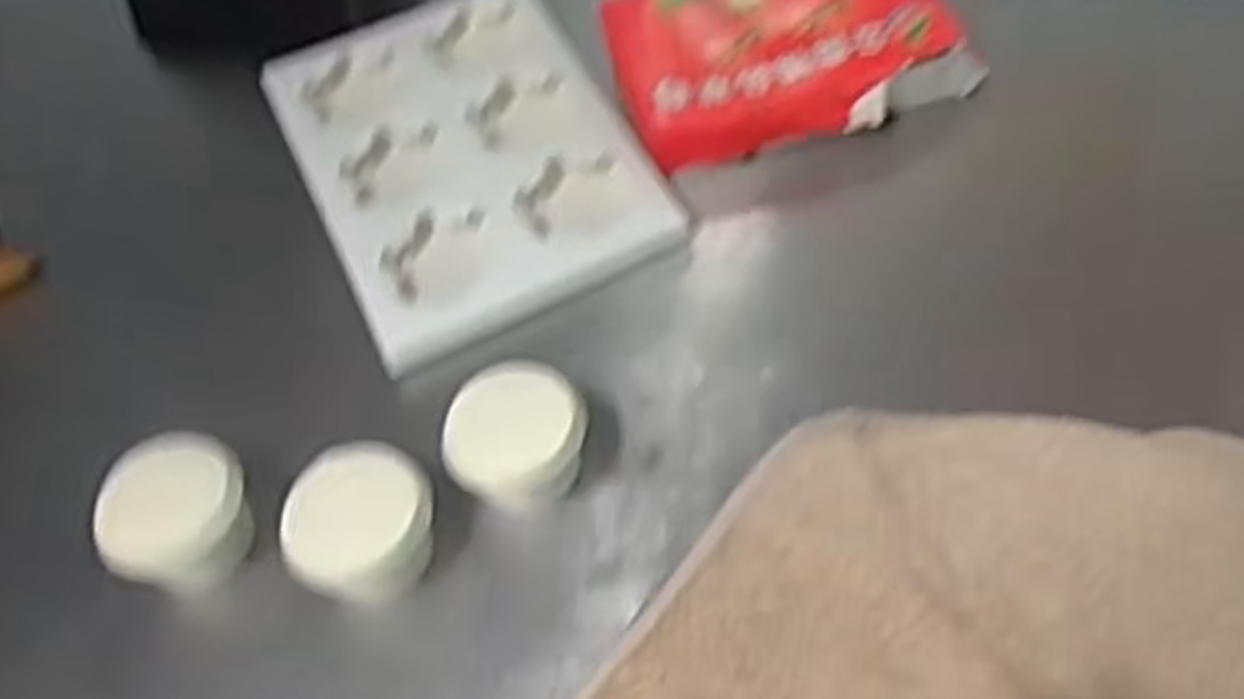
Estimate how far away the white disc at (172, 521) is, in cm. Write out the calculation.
Opposite edges: (91, 517), (252, 517)
True size ≈ 7.6 cm
Apparent size = 252 - 91 = 161 px
Focal length ≈ 1210 px
Distance from the camera = focal length * true size / apparent size = 1210 * 7.6 / 161 = 57.1 cm
